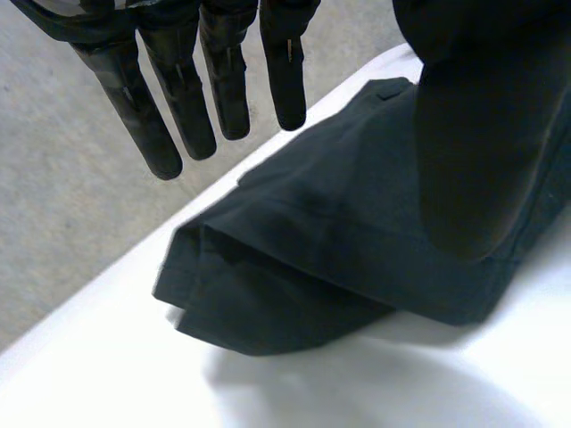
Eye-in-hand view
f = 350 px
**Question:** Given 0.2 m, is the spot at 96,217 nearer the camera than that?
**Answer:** Nope.

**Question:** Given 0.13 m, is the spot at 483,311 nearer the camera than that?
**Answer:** Nope.

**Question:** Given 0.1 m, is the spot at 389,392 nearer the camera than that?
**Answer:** Nope.

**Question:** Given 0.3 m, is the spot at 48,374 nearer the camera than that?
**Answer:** Nope.

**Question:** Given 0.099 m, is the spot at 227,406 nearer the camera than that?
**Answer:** Nope.

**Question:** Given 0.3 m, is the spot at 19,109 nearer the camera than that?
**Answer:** Nope.

